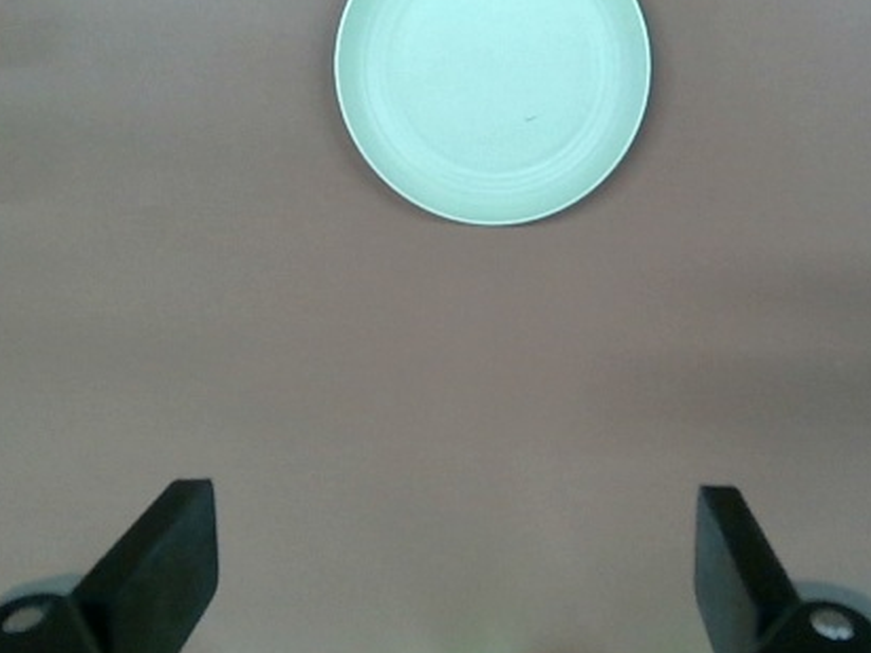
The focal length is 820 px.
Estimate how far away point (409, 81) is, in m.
0.60
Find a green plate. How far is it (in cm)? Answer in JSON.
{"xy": [493, 64], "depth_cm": 60.0}
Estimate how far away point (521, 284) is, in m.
0.63
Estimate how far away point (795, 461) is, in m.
0.65
